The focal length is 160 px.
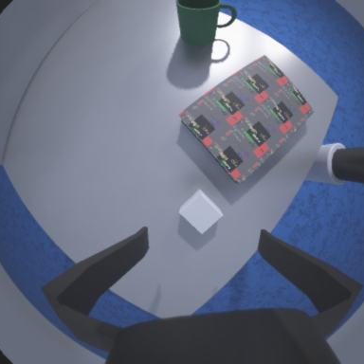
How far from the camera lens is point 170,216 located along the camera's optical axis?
0.278 metres

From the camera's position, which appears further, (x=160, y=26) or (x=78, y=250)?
(x=78, y=250)

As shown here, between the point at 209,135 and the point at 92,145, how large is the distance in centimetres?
22.4

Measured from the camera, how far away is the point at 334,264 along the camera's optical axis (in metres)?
1.003

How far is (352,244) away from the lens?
0.960m

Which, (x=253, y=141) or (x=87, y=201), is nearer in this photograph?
(x=253, y=141)

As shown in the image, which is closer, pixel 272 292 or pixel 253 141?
pixel 253 141

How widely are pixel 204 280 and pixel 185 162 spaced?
0.242 metres

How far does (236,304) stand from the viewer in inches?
44.81

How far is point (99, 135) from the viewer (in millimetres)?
276

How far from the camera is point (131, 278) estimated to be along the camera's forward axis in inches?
11.87

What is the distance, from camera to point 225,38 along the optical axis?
9.13 inches

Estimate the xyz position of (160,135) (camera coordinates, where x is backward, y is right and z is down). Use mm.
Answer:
(-265, -37, -78)

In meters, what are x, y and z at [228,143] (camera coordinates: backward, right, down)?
(-0.226, 0.068, -0.057)

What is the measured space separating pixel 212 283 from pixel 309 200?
1.188 meters

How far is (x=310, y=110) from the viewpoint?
20.3 cm

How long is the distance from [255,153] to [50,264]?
232.2 centimetres

